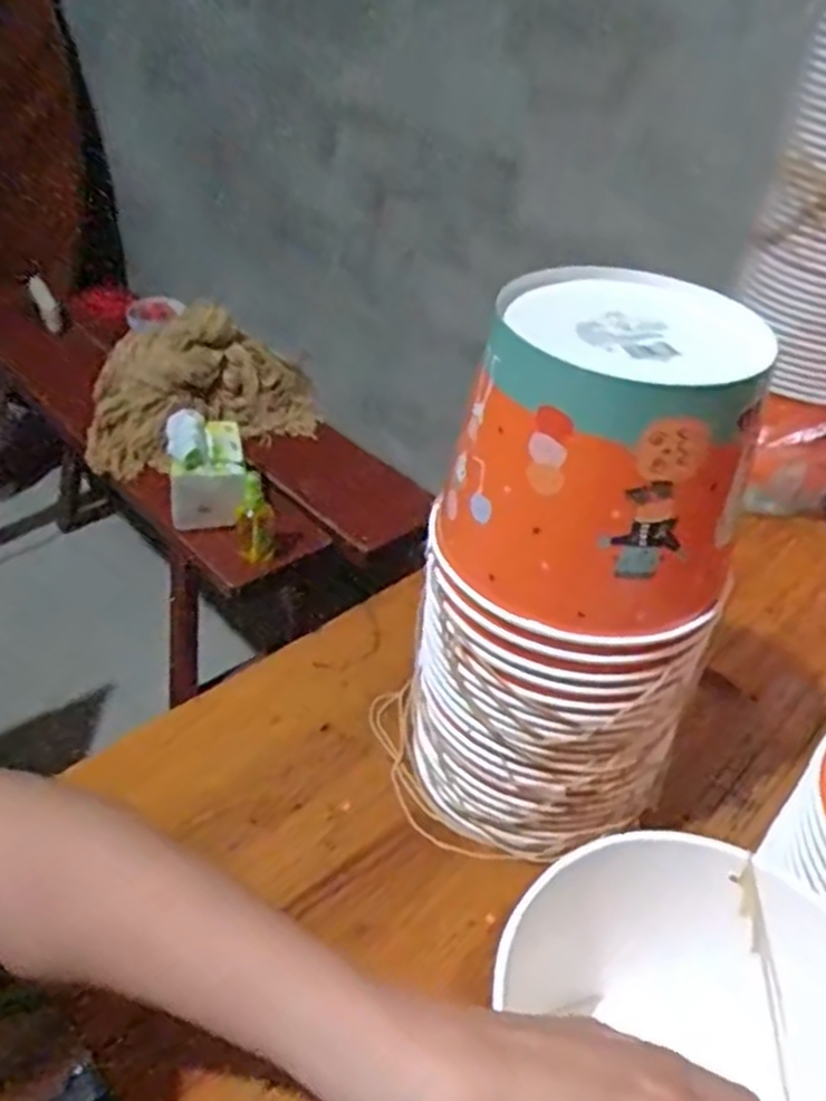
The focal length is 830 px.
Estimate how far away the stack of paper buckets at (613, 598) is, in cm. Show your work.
Edges: (640, 270), (511, 854)
Real size ≈ 34.0 cm
Size in pixels = √((640 - 511)² + (854 - 270)²) = 598 px
Distance from the camera = focal length · real size / size in pixels = 830 · 34.0 / 598 = 47.2 cm
